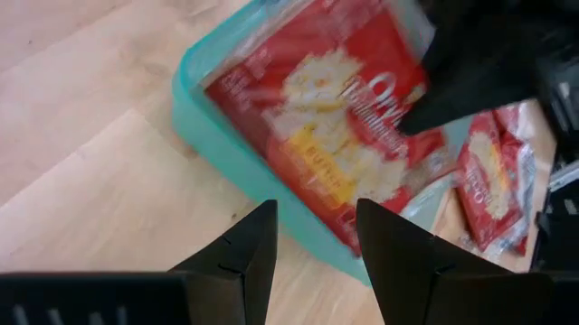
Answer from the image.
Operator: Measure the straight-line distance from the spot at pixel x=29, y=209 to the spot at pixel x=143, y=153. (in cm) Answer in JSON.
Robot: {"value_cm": 5.8}
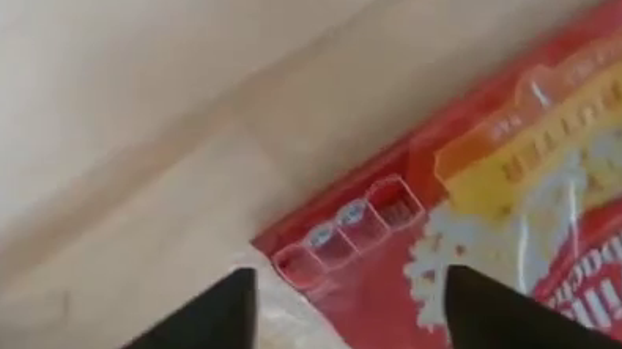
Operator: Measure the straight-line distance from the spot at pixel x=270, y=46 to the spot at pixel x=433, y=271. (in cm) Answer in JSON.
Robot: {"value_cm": 7.3}
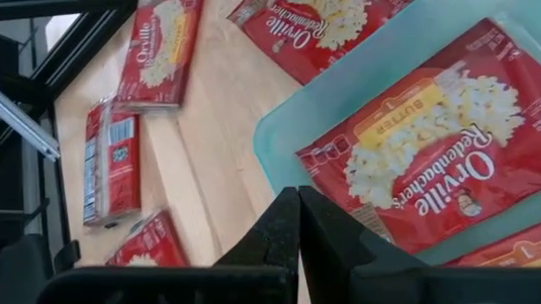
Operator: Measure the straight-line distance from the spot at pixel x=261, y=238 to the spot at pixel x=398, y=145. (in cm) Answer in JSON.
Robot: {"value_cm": 18.2}
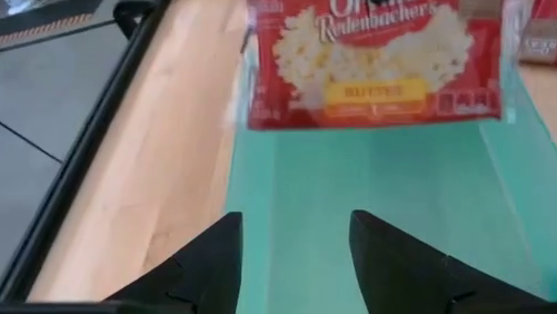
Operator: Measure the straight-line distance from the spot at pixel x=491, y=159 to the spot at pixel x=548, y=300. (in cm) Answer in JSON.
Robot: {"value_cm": 9.8}
